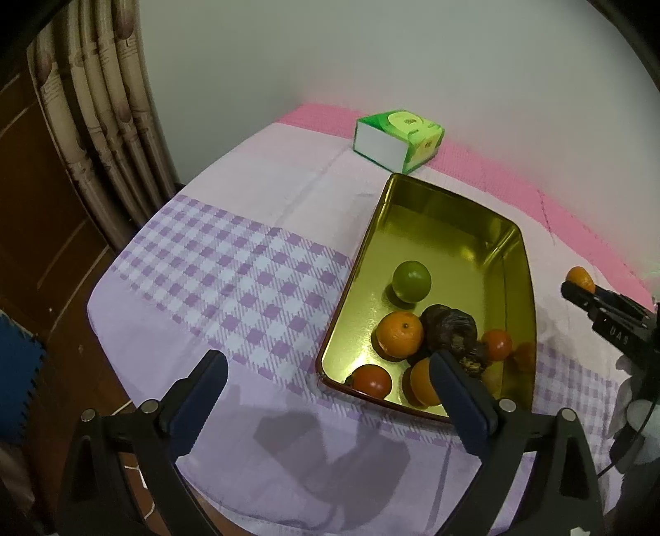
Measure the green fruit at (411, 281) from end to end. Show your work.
Real size ≈ 3.7 cm
Edges: (411, 260), (411, 303)
Apparent size = 303 - 260 = 43 px
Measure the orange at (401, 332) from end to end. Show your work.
Real size ≈ 3.7 cm
Edges: (380, 346), (420, 321)
Apparent size = √((420 - 380)² + (346 - 321)²) = 47 px
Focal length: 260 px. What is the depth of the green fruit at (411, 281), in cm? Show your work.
Depth = focal length × real size / apparent size = 260 × 3.7 / 43 = 22.4 cm
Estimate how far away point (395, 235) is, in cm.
27.5
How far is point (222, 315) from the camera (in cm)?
21.1
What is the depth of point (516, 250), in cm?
23.8
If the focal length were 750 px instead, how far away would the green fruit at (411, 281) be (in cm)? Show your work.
Depth = focal length × real size / apparent size = 750 × 3.7 / 43 = 64.5 cm
